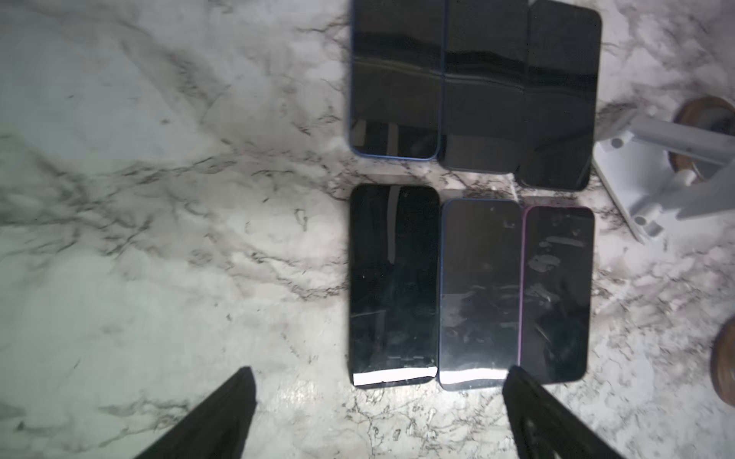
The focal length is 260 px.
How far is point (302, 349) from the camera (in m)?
0.195
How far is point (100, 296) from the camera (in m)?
0.171
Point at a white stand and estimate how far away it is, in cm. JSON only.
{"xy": [657, 198], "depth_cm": 23.8}
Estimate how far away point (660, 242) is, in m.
0.253
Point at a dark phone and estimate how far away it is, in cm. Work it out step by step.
Pixel: (557, 228)
Edges: (553, 382), (559, 207)
Size in pixels = √((559 - 553)² + (382 - 207)²) = 175 px
Real size ≈ 14.4 cm
Distance = focal length × real size / size in pixels = 260 × 14.4 / 175 = 21.4 cm
